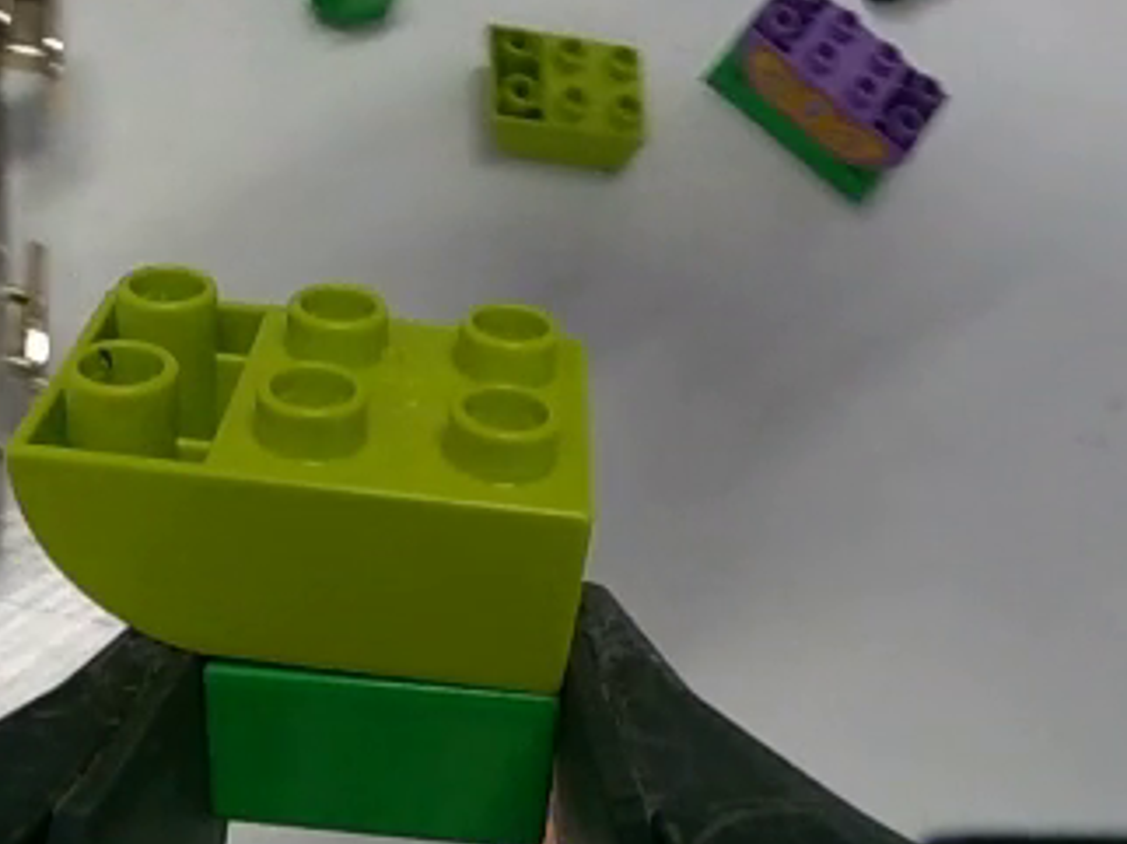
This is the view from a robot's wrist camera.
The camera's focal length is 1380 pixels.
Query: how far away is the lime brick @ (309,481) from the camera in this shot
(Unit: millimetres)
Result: 109 mm
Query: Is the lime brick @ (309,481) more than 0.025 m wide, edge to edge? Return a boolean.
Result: True
